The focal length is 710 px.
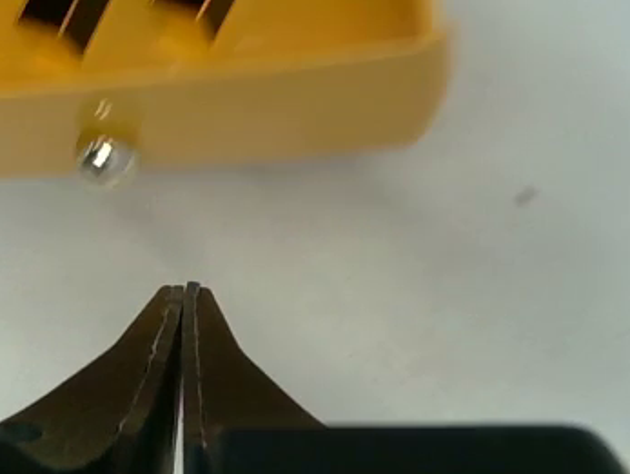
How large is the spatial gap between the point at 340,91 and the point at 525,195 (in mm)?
173

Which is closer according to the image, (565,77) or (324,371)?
(324,371)

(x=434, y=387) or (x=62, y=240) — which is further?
(x=62, y=240)

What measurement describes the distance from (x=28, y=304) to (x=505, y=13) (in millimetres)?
294

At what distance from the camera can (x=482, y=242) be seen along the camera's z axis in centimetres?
35.8

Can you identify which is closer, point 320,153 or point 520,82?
point 320,153

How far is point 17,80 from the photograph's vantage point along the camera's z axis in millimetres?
281

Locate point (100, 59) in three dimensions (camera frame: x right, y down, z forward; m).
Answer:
(-0.087, -0.072, 0.279)

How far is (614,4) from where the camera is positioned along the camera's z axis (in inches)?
14.90

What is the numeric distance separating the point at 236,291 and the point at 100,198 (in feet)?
0.30

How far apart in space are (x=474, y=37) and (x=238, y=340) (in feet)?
0.65

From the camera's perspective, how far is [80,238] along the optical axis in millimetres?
372

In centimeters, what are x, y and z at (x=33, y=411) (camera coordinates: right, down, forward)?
(-3.4, 2.1, 8.2)

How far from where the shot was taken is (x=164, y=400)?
88mm

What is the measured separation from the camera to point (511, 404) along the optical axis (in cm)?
34.1

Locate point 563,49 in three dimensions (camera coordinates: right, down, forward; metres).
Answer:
(0.124, -0.094, 0.375)

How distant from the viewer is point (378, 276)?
1.173ft

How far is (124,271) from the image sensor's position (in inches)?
14.44

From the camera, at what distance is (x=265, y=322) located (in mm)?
356

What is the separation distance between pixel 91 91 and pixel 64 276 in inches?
7.34

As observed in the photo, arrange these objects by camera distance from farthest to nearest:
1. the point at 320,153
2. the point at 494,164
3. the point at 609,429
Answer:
the point at 494,164 → the point at 609,429 → the point at 320,153

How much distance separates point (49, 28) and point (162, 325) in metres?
0.19

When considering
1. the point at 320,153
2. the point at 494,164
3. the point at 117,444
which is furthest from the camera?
the point at 494,164
